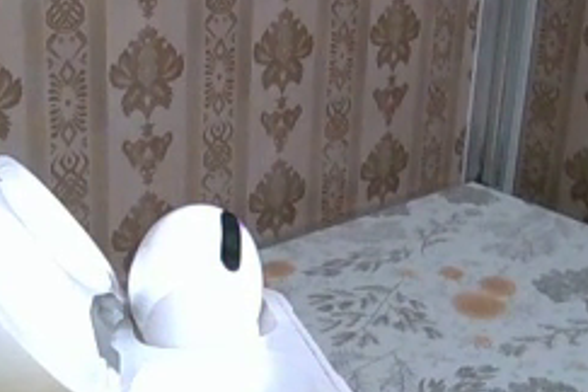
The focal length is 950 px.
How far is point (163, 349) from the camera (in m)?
0.08
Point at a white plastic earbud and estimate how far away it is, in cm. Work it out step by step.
Pixel: (197, 279)
Endpoints: (129, 277), (262, 277)
Span in the image = 262 - 129 = 133 px
Physical span ~ 1.2 cm
Distance from the camera = focal length * physical span / span in the image = 950 * 1.2 / 133 = 8.6 cm
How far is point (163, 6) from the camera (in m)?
0.73
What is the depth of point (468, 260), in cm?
79.7
